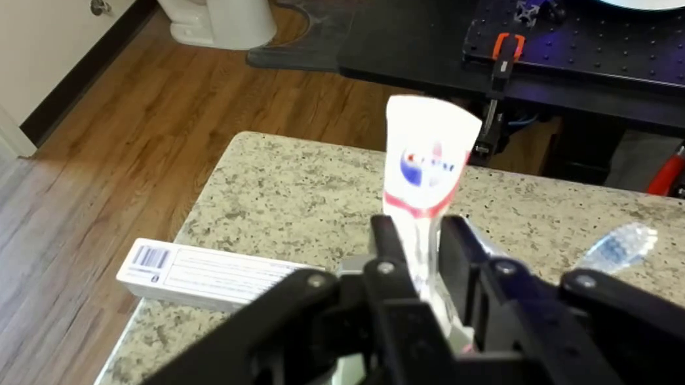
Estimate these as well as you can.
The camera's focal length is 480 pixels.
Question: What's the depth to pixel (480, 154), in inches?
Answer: 21.5 inches, roughly.

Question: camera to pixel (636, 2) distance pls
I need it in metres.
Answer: Roughly 0.515 metres from the viewpoint.

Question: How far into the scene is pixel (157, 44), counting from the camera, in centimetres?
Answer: It's roughly 193.9 centimetres from the lens.

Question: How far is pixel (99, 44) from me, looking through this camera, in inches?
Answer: That's 71.0 inches.

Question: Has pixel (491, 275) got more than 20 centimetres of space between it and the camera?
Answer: no

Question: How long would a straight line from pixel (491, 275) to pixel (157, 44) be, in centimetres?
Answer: Estimated: 207.6 centimetres.

